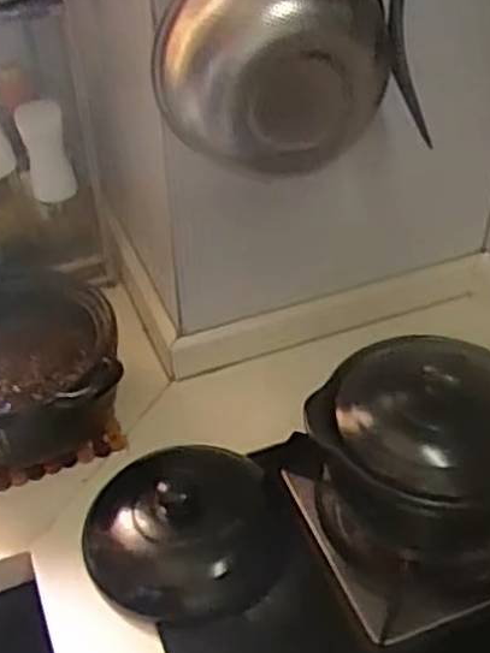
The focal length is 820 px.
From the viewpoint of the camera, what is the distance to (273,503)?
2.464 feet

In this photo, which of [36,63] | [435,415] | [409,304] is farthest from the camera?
[409,304]

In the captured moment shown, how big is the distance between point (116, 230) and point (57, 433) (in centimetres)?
30.2

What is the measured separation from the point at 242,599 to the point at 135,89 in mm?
546

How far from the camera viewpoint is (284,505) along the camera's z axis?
2.469 ft

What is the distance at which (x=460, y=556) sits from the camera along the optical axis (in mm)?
641

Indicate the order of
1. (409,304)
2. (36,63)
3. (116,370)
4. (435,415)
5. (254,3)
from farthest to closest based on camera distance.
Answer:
(409,304), (36,63), (116,370), (435,415), (254,3)

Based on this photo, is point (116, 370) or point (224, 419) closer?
point (116, 370)

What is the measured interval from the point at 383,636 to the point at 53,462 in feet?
1.141

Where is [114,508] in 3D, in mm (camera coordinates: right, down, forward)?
(-122, 170, 759)

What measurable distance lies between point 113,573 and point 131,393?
23.1 centimetres

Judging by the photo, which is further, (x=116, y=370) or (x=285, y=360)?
(x=285, y=360)

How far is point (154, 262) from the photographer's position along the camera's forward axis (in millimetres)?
973

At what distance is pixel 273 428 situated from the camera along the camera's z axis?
0.924 metres

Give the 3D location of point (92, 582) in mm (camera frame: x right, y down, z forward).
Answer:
(-134, 225, 710)

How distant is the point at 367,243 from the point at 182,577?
0.430 meters

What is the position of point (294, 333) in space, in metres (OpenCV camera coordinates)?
(0.056, 0.008, 0.920)

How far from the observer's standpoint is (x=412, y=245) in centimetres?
94.7

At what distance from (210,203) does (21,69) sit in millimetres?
293

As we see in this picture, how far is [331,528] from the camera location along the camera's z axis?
0.727 m

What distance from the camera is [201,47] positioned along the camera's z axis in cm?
59.4

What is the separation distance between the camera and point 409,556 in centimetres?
65.4

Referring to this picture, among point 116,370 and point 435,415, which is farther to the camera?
point 116,370
